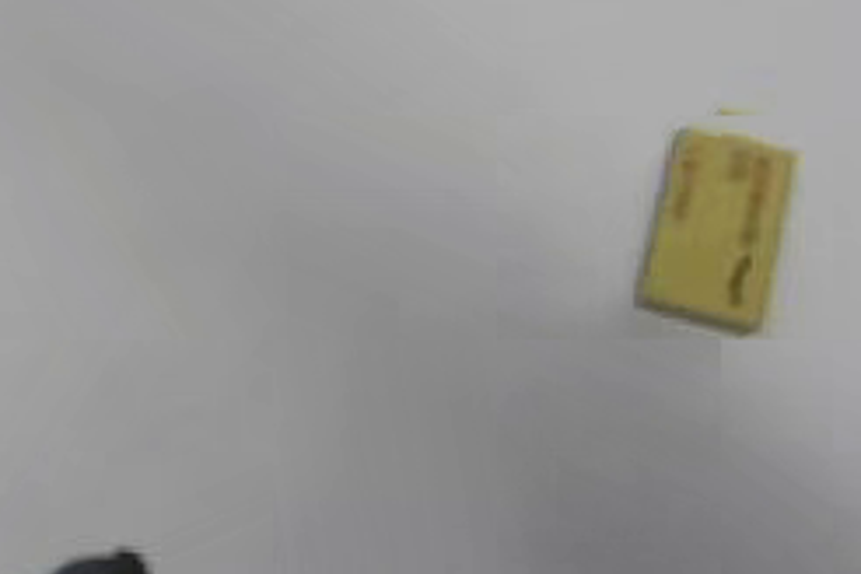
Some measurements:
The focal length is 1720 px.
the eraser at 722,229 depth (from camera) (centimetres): 29.0
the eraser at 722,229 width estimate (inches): 0.9
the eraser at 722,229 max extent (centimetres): 3.4
